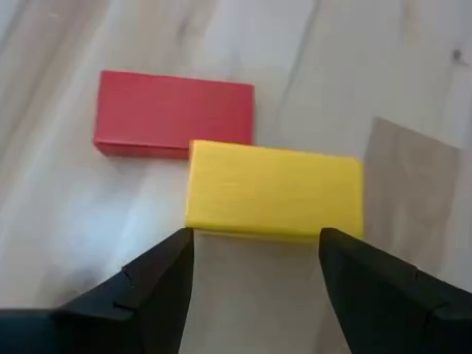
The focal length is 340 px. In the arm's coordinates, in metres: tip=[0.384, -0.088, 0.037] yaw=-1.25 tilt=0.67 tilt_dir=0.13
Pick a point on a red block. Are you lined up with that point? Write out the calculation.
Red block: at (175, 114)
Where the gripper would land if lowered straight down: (241, 255)
Gap right in the image ≈ -0.029 m
Gap up in the image ≈ 0.050 m
Image right, in the arm's axes = (cos(yaw), sin(yaw)) = (cos(-1.25), sin(-1.25)) = (0.315, -0.949)
Image up, in the arm's axes = (-sin(yaw), cos(yaw)) = (0.949, 0.315)
Move = gap right * image right + gap up * image up = -0.029 * (0.315, -0.949) + 0.050 * (0.949, 0.315) = (0.038, 0.043) m
Goal = tip + move = (0.384, -0.088) + (0.038, 0.043) = (0.422, -0.045) m
Distance to move = sqrt(0.038^2 + 0.043^2) = 0.057 m
Lined up (within 0.02 m)? 0.057 >= 0.02, so no
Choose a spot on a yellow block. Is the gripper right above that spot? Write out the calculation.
Yellow block: at (274, 191)
Where the gripper would land if lowered straight down: (241, 255)
Gap right in the image ≈ 0.007 m
Gap up in the image ≈ 0.020 m
Image right, in the arm's axes = (cos(yaw), sin(yaw)) = (cos(-1.25), sin(-1.25)) = (0.315, -0.949)
Image up, in the arm's axes = (-sin(yaw), cos(yaw)) = (0.949, 0.315)
Move = gap right * image right + gap up * image up = 0.007 * (0.315, -0.949) + 0.020 * (0.949, 0.315) = (0.021, 0.000) m
Goal = tip + move = (0.384, -0.088) + (0.021, 0.000) = (0.405, -0.088) m
Distance to move = sqrt(0.021^2 + 0.000^2) = 0.021 m
Lined up (within 0.02 m)? 0.021 >= 0.02, so no
